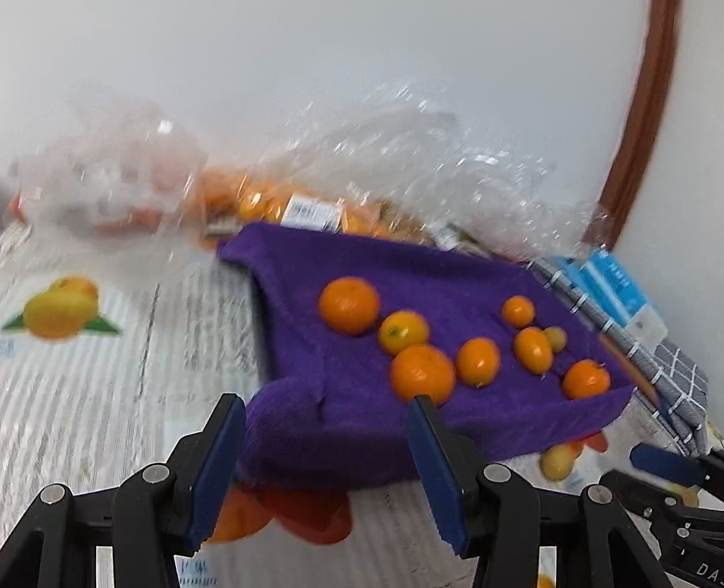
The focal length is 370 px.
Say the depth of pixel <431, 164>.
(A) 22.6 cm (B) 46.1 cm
B
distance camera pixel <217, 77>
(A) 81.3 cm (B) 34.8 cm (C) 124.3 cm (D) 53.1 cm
B
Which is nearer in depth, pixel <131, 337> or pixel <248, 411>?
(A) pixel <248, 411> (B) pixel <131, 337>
A
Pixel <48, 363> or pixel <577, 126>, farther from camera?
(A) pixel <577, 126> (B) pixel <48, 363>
A
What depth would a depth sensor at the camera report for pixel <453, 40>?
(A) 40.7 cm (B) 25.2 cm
A
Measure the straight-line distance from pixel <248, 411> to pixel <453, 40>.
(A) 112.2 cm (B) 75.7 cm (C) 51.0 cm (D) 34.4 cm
C
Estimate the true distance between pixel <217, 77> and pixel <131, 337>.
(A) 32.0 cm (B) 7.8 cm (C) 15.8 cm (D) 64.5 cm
A
